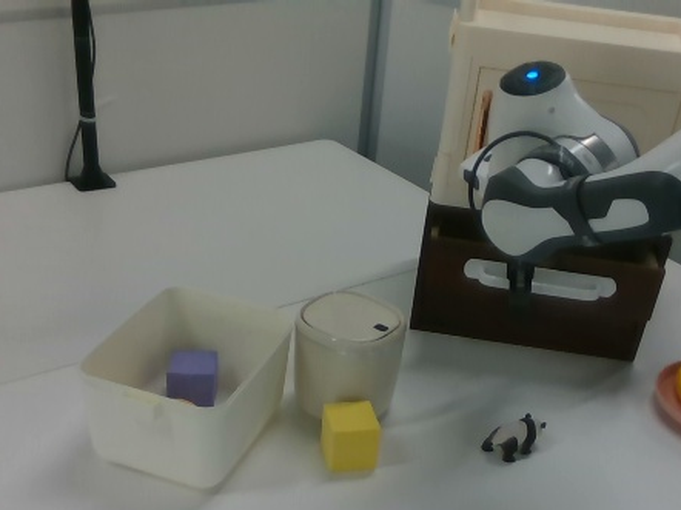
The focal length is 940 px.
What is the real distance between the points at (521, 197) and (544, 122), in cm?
10.9
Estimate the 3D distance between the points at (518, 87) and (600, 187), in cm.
19.1
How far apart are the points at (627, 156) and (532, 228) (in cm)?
13.5
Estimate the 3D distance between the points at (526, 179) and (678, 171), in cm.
18.0
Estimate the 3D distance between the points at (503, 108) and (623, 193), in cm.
21.8
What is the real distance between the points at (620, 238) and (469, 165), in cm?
31.8
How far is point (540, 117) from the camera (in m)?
0.98
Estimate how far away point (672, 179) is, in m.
0.79
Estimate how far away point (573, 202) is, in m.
0.87
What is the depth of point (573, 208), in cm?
87.6
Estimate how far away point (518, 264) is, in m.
1.16
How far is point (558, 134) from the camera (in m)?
0.98
